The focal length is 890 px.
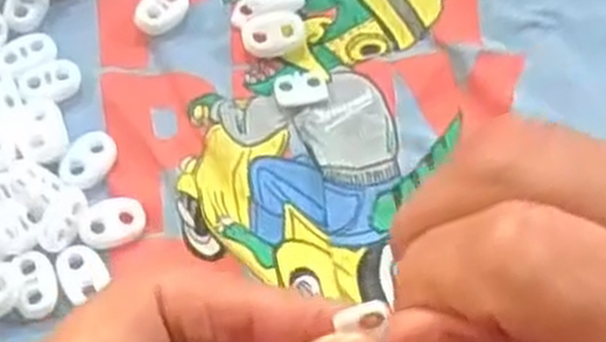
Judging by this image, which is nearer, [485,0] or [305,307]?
[305,307]

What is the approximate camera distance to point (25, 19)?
0.32 metres

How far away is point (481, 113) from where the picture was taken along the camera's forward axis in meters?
0.32

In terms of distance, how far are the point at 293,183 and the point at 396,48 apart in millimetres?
66

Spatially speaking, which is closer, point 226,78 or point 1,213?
point 1,213

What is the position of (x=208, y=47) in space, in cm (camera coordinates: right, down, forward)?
(-3.5, -4.5, 32.6)

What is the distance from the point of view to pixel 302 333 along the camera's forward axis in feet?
0.59

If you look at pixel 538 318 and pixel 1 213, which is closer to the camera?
pixel 538 318

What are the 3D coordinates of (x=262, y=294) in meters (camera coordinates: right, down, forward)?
(-0.008, 0.025, 0.180)

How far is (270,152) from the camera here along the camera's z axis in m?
0.31

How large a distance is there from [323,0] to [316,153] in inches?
2.49

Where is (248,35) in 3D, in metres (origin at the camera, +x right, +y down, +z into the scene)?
(-0.020, -0.049, 0.324)

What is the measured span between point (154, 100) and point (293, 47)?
0.179ft

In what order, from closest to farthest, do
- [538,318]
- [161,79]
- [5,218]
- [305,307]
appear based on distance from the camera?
[538,318], [305,307], [5,218], [161,79]

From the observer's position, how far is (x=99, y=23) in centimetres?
32.5

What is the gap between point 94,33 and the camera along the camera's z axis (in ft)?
1.06

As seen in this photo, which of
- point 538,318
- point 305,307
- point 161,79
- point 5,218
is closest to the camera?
point 538,318

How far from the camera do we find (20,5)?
32.0 centimetres

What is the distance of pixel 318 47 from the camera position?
1.085 feet

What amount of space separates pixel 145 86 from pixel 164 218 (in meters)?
0.05

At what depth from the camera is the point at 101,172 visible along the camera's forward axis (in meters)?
0.30

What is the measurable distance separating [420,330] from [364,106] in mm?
160

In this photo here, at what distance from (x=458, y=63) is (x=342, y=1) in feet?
0.16
